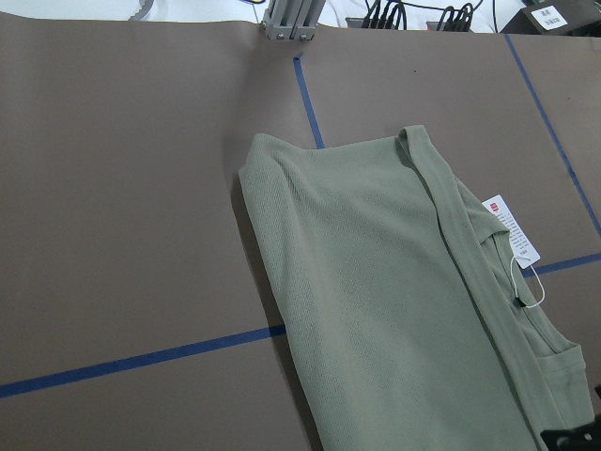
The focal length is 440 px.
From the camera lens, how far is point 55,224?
0.42m

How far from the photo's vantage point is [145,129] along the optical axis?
0.48 meters

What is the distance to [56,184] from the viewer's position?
433 mm

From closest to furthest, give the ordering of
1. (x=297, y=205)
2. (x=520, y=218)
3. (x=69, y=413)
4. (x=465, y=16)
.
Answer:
(x=69, y=413) < (x=297, y=205) < (x=520, y=218) < (x=465, y=16)

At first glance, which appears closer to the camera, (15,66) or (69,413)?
(69,413)

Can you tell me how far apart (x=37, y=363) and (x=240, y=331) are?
17.7 cm

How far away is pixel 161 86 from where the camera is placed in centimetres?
51.1

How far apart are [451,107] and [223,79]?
33.1 centimetres

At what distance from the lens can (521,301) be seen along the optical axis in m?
0.54

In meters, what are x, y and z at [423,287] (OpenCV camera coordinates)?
(0.143, 0.069, 0.506)

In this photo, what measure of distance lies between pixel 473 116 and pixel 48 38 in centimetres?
56.6

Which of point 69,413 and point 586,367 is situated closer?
point 69,413

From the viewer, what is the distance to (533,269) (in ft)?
1.87

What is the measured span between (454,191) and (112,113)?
16.53 inches

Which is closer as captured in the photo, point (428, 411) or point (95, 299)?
point (95, 299)

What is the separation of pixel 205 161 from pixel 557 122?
22.33 inches

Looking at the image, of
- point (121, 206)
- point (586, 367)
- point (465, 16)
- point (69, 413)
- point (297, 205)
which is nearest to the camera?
point (69, 413)

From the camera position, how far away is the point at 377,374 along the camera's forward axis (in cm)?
44.9

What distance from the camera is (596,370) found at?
1.767 ft

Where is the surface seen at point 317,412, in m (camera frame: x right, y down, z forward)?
(0.016, 0.174, 0.410)

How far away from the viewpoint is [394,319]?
48.0cm

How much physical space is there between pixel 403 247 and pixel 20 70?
1.532 feet

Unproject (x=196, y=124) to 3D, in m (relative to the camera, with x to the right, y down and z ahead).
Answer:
(-0.120, -0.120, 0.505)
